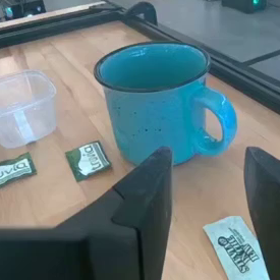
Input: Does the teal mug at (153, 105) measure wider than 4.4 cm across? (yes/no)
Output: Yes
